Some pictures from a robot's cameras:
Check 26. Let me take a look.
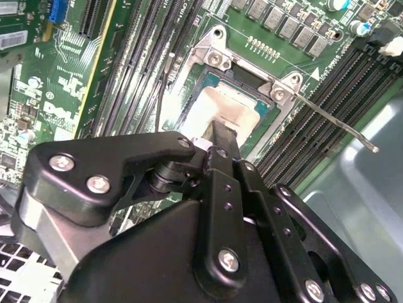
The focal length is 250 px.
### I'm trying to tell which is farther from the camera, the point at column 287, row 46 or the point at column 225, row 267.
the point at column 287, row 46

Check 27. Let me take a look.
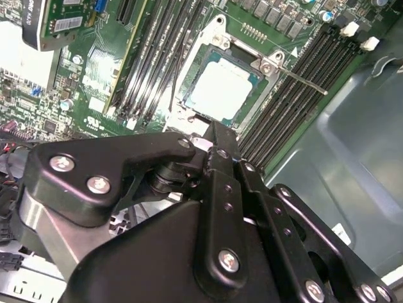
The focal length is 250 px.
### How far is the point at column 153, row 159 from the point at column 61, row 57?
~18.0 centimeters

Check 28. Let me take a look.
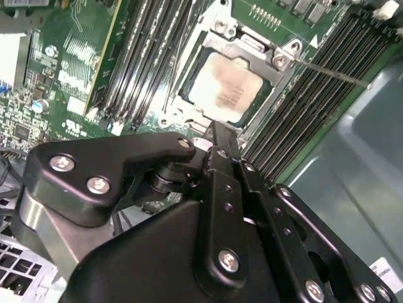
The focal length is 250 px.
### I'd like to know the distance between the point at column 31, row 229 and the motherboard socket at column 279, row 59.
~16.9 centimeters

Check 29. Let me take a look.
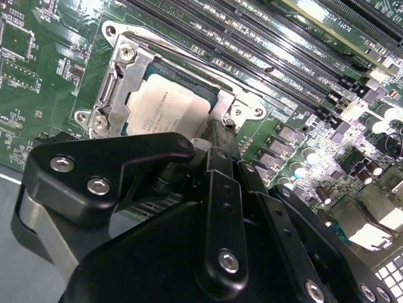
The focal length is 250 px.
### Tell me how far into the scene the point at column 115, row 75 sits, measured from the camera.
~14.2 centimeters

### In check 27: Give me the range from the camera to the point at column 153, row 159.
~9.8 centimeters

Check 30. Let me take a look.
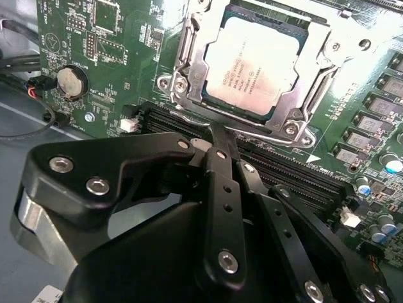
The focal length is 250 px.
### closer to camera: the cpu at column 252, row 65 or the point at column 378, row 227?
the cpu at column 252, row 65

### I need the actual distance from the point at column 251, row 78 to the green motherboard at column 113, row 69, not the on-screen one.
~9.3 centimeters

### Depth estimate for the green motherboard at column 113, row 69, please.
~16.9 centimeters

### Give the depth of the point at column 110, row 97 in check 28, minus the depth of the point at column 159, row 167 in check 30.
8.7 centimeters

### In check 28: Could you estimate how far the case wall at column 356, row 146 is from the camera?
~17.6 centimeters

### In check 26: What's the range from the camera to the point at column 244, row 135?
~17.5 centimeters

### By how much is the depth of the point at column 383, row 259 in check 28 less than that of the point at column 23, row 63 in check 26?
3.7 centimeters

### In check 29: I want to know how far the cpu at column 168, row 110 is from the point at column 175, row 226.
~8.7 centimeters

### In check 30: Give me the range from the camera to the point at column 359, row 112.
~13.6 centimeters

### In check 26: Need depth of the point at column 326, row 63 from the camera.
~15.7 centimeters

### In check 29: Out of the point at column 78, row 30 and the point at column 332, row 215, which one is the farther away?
the point at column 332, row 215

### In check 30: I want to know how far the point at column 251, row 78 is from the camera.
~13.7 centimeters

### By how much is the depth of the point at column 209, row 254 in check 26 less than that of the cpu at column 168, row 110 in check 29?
8.7 centimeters

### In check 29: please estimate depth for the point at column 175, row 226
~7.6 centimeters

